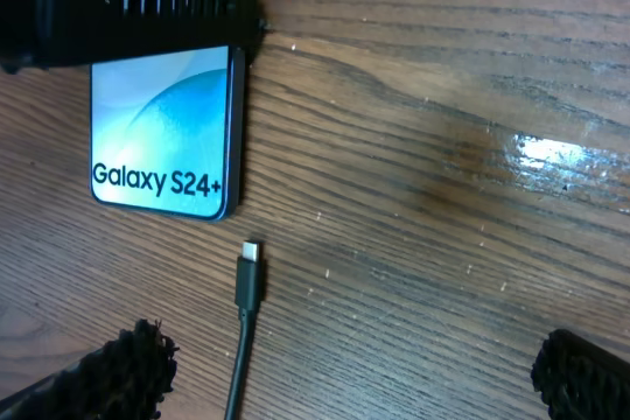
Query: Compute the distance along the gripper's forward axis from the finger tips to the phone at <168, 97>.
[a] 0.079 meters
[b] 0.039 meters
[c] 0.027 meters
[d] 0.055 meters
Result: [a] 0.079 meters
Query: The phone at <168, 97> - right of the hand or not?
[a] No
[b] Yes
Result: [a] No
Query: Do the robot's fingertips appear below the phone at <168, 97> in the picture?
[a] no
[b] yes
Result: [b] yes
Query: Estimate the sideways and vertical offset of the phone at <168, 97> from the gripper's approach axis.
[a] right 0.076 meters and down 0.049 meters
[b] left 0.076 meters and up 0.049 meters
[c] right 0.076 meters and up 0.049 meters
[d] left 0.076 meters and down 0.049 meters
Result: [b] left 0.076 meters and up 0.049 meters
